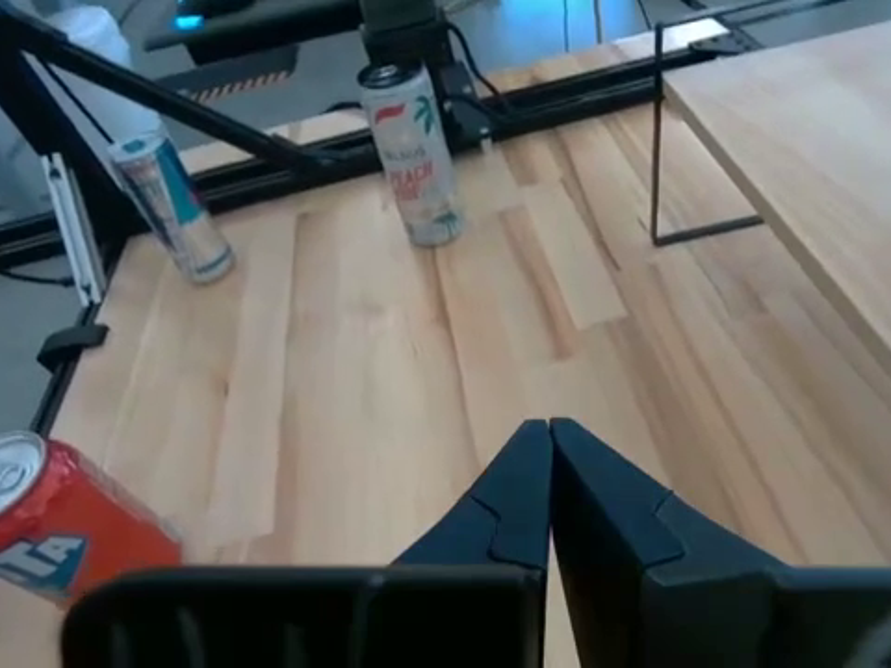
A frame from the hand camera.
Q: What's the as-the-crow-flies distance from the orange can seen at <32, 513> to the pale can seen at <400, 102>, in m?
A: Close to 0.347 metres.
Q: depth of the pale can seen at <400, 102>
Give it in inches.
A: That's 18.0 inches.
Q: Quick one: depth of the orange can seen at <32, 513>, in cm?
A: 28.5 centimetres from the camera.
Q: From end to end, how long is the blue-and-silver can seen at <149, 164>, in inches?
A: close to 5.3 inches
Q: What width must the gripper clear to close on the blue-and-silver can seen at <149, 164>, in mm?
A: About 46 millimetres across.
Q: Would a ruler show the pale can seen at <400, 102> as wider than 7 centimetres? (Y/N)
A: N
